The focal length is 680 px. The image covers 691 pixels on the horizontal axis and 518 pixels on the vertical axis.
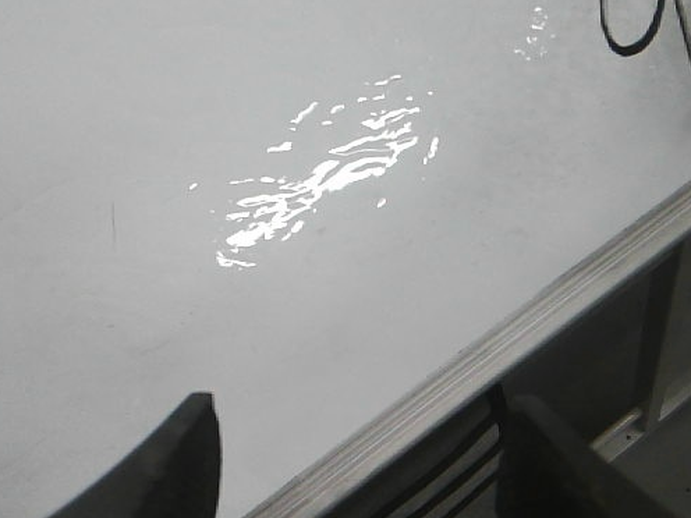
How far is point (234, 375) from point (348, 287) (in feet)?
0.190

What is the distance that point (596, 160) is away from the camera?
1.014 ft

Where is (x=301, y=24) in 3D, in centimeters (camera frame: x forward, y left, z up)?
(26.9, 1.7, 9.2)

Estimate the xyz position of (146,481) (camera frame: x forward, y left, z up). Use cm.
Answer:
(8.4, 2.4, -2.7)

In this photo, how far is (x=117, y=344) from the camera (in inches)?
10.25

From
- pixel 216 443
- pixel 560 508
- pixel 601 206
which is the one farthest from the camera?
pixel 601 206

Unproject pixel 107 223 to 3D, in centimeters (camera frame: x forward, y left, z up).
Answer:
(25.6, 8.7, 1.3)

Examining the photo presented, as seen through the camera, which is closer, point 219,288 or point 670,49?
point 219,288

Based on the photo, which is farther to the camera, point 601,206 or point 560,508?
point 601,206

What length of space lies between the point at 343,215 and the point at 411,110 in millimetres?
52

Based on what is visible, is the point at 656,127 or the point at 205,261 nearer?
the point at 205,261

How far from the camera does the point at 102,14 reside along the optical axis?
249 mm

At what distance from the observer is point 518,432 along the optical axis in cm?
10.1

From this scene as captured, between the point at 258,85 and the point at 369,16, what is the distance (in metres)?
0.054

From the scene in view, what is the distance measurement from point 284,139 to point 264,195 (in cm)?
2.4

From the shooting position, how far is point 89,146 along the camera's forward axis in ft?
0.827

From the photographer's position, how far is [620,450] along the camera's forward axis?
26.48 inches

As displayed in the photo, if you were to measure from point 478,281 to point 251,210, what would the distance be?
4.09 inches

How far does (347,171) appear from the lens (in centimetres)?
28.0

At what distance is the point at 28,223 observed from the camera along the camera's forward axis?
249 millimetres

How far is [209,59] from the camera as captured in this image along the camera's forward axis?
0.856ft

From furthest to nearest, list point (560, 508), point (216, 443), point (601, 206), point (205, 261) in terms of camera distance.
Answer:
point (601, 206), point (205, 261), point (216, 443), point (560, 508)

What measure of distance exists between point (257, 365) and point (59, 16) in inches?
5.82
